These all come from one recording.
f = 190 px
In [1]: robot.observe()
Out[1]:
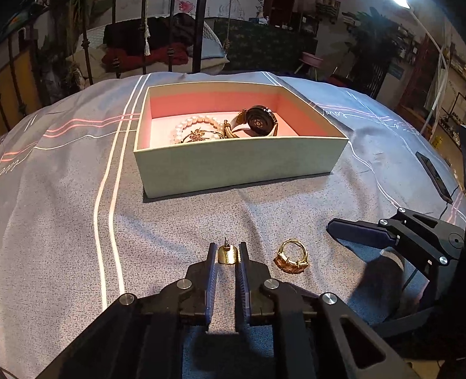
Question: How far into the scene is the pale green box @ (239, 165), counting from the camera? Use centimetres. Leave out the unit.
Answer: 14.8

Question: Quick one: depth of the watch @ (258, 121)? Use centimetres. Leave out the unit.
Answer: 21.5

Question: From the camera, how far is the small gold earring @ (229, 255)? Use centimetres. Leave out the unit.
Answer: 11.8

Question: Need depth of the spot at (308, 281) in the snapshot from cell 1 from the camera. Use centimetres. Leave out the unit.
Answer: 11.1

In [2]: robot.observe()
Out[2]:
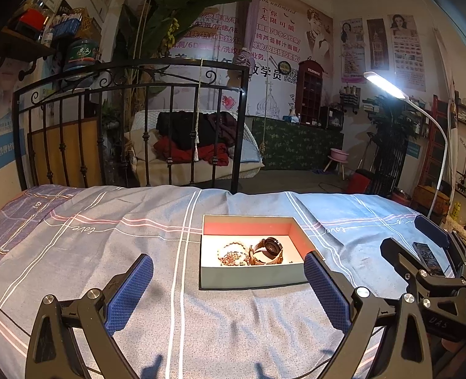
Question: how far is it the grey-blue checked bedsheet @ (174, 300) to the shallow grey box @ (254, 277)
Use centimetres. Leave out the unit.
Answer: 12.1

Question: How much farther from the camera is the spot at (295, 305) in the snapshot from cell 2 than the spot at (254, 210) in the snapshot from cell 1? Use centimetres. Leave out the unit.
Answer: 8.3

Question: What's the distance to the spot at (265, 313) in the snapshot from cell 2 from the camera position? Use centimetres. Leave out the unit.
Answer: 21.6

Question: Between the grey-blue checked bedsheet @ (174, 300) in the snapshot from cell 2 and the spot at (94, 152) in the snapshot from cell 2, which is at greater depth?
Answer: spot at (94, 152) in the snapshot from cell 2

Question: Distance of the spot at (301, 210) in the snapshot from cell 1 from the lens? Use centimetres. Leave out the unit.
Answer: 15.3

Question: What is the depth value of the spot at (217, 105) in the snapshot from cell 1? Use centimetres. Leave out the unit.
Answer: 25.2

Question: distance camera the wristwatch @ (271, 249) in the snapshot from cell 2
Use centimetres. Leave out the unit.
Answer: 34.4

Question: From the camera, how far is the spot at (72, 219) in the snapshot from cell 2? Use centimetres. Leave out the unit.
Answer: 34.1

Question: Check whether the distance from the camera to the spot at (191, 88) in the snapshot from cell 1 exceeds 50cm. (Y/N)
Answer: N.

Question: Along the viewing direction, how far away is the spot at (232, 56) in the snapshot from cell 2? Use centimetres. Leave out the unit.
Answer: 227.6

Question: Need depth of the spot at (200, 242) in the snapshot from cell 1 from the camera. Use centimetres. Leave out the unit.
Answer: 12.4

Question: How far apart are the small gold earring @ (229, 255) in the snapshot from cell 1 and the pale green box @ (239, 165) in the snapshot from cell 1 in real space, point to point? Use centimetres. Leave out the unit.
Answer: 6.9

